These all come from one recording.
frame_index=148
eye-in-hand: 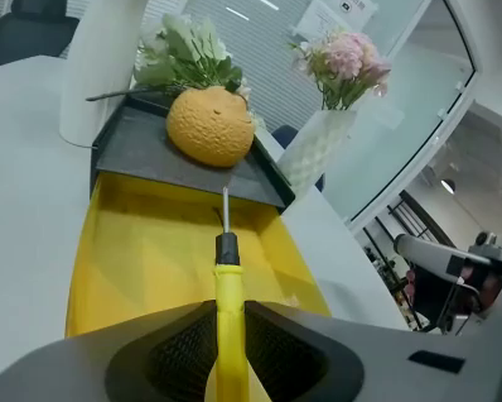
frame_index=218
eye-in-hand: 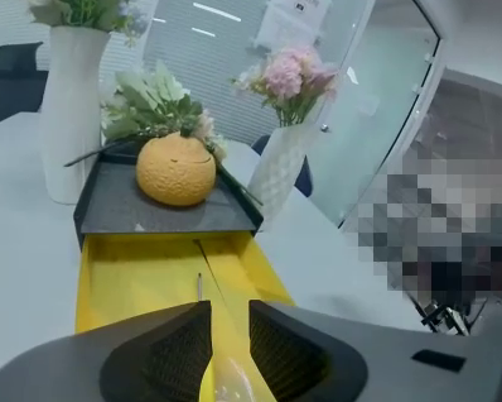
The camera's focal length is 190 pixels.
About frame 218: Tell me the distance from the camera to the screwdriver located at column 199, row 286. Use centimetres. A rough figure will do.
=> 20 centimetres from the camera.
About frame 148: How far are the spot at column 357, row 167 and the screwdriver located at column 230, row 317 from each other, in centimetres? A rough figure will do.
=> The distance is about 197 centimetres.
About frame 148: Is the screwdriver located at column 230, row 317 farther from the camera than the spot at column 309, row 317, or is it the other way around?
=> Farther: the screwdriver located at column 230, row 317
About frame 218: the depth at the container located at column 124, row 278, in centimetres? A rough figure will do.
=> It's about 17 centimetres away.
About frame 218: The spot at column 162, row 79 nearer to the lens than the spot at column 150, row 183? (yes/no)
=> no
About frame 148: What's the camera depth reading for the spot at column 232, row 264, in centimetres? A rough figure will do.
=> About 11 centimetres.
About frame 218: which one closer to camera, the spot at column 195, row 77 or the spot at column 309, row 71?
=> Closer: the spot at column 309, row 71
